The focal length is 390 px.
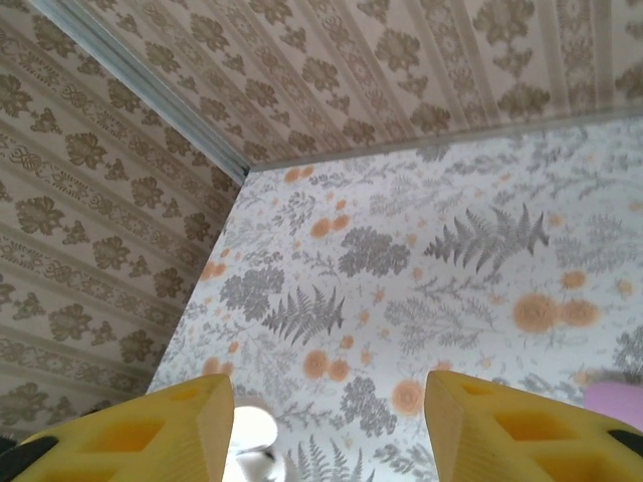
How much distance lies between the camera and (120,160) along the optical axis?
29.97 inches

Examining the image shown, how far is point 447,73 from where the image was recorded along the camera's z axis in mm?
567

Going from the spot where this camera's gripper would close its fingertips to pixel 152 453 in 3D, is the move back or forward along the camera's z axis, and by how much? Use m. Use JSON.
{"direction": "back", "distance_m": 0.034}

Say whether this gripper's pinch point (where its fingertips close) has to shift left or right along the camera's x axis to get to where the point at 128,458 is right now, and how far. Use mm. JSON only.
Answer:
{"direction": "left", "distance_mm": 31}

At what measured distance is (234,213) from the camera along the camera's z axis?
0.871 metres

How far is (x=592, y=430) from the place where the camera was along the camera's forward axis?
6.2 cm

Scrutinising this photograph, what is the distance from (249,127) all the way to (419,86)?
385 mm

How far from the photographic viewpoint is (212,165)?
932 mm

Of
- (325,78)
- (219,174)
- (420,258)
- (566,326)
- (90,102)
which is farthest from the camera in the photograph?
(219,174)

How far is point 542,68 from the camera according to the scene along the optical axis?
0.513 meters

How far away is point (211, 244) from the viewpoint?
0.930 meters

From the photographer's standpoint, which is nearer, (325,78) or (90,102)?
(325,78)

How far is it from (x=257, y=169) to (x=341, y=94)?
32.9 cm

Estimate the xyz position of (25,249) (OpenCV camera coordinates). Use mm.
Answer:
(-494, 15, 641)

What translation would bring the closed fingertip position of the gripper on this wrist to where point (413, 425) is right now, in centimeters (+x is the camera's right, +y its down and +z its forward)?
(10.1, 17.5, 35.3)

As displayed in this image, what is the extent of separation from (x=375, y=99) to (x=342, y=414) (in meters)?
0.489

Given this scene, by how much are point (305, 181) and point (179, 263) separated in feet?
1.111

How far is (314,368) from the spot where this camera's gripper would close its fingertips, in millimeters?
486

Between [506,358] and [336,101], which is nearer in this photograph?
[506,358]

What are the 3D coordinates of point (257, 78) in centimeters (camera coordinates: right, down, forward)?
(-12.0, -29.1, 70.3)

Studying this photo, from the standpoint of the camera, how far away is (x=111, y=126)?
29.39 inches

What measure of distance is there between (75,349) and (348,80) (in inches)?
26.51

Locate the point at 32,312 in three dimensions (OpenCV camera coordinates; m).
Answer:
(-0.489, 0.121, 0.650)

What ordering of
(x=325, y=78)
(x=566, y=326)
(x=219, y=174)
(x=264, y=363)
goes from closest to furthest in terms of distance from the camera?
(x=566, y=326), (x=264, y=363), (x=325, y=78), (x=219, y=174)

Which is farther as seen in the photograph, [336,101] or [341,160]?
[341,160]

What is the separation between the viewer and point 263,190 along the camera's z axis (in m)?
0.852
